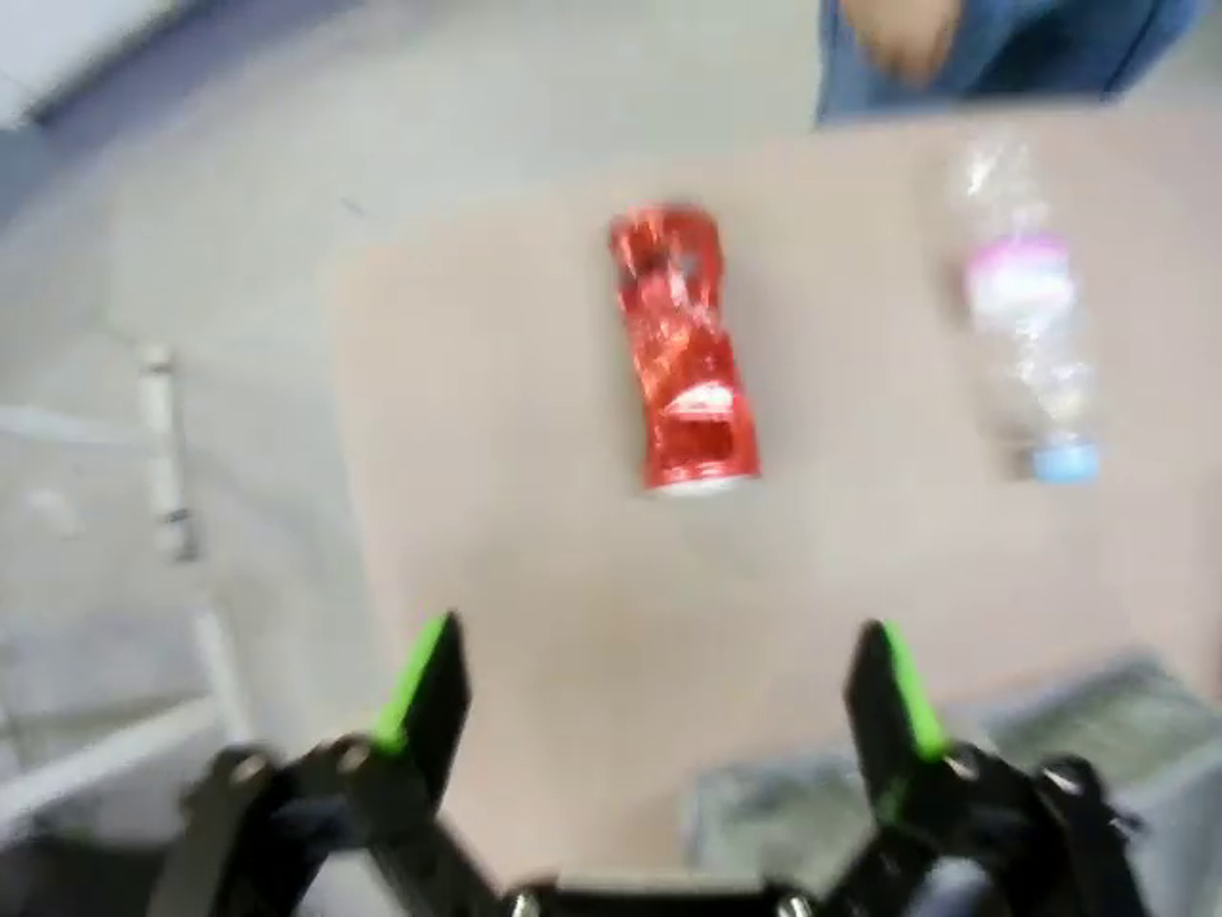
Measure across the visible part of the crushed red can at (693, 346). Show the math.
Real span ≈ 4.2 cm
Opposite edges: (632, 356), (730, 341)
Span in the image = √((730 - 632)² + (356 - 341)²) = 99 px
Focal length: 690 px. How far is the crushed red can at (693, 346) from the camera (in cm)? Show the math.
Depth = focal length · real span / span in the image = 690 · 4.2 / 99 = 29.3 cm
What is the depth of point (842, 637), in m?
0.313
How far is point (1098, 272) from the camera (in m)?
0.295
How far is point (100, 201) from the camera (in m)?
1.368
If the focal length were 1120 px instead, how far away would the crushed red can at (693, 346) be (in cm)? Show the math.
Depth = focal length · real span / span in the image = 1120 · 4.2 / 99 = 47.5 cm
